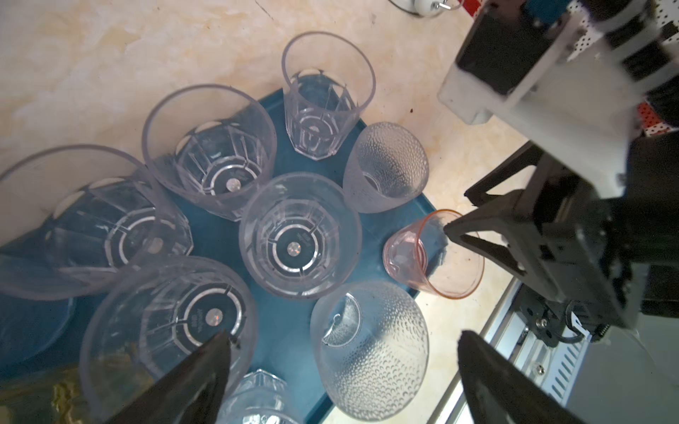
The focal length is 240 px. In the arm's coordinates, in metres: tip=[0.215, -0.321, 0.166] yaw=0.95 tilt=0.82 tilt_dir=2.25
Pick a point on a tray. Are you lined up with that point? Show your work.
Tray: pixel (284, 355)
Going straight down, the gripper lands at: (300, 313)
Gap right in the picture ≈ -0.013 m
Gap up in the picture ≈ -0.034 m
Picture right, in the arm's axes = (cos(yaw), sin(yaw)) = (cos(0.95), sin(0.95)) = (0.582, 0.813)
Picture up, in the arm's axes = (-sin(yaw), cos(yaw)) = (-0.813, 0.582)
Move = gap right * picture right + gap up * picture up = -0.013 * (0.582, 0.813) + (-0.034) * (-0.813, 0.582) = (0.020, -0.030) m
Goal = tip + move = (0.215, -0.321) + (0.020, -0.030) = (0.235, -0.351) m
Distance to move = sqrt(0.020^2 + (-0.030)^2) = 0.036 m
Lined up (within 0.02 m)? 0.036 >= 0.02, so no
